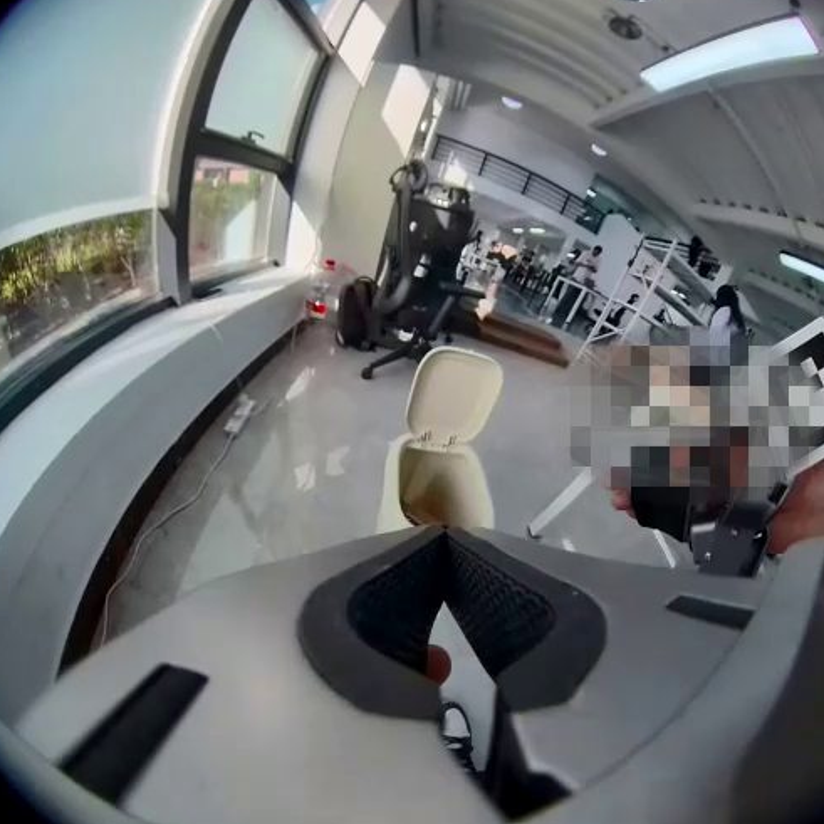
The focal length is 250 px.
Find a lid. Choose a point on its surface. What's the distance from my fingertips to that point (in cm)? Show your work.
Where the fingertips would meet: at (457, 517), depth ≈ 11.0 cm
Lid: at (458, 383), depth ≈ 53.7 cm
Forward = object depth - fingertip depth = 53.7 - 11.0 = 42.7 cm
Right of the fingertips ≈ 3.2 cm
Down from the fingertips ≈ -9.1 cm
Straight-line distance = √(forward² + right² + down²) = √(42.7² + 3.2² + (-9.1)²) = 43.8 cm
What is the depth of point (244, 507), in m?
0.639
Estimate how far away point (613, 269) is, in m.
4.303
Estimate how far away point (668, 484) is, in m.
0.122
